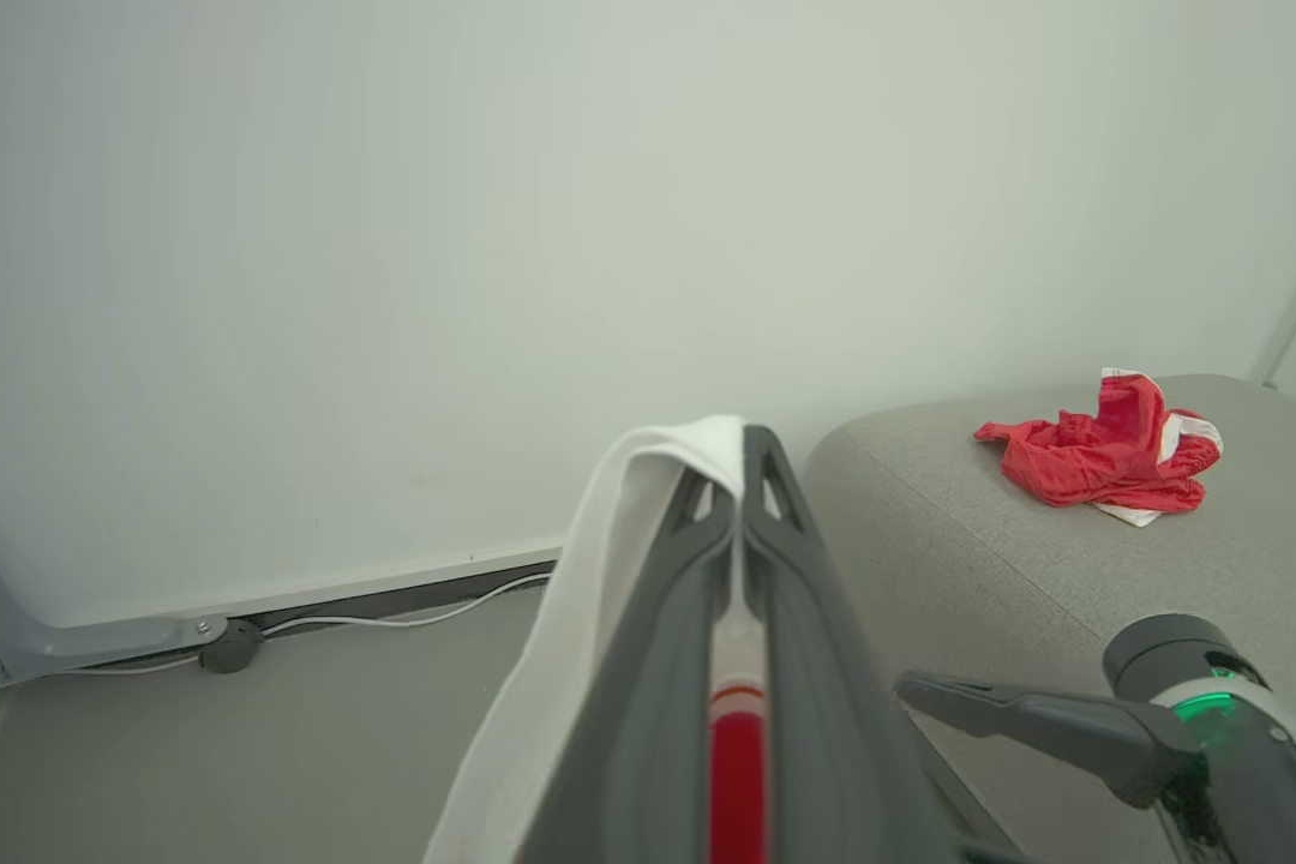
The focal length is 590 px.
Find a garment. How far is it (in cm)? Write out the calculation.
Position in the image: (1119, 460)
Edges: (1060, 505), (1152, 381)
Apparent size = sqrt((1152 - 1060)^2 + (505 - 381)^2) = 154 px
True size: about 13.6 cm
Distance from the camera = focal length * true size / apparent size = 590 * 13.6 / 154 = 52.1 cm
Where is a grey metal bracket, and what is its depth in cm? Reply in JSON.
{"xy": [143, 634], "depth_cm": 54.8}
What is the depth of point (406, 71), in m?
0.467
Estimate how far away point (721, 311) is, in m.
0.709
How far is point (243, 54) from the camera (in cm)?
41.8
